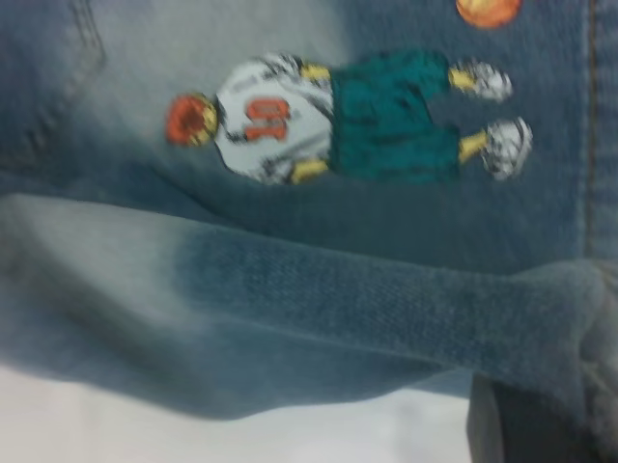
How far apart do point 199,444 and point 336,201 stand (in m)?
0.137

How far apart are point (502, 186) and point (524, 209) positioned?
1.4cm

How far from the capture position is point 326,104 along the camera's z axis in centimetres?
28.4

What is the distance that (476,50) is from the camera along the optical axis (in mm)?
271

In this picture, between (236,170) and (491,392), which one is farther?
(236,170)

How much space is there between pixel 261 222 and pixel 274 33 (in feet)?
0.314

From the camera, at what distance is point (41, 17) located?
32.2 centimetres

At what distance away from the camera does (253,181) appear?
0.289 metres

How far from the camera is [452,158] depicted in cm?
26.7

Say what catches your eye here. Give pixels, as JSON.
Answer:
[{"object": "plain leg", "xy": [319, 298]}]

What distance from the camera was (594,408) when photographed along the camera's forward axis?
111 mm

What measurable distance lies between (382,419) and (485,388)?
170 millimetres

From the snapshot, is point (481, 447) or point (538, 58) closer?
point (481, 447)

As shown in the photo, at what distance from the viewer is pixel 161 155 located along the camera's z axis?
30.3cm

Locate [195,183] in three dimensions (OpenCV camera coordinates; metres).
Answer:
(-0.055, -0.027, 0.297)

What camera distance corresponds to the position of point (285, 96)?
0.289m

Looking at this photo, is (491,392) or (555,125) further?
(555,125)

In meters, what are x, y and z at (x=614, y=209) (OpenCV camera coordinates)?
(0.128, -0.011, 0.244)
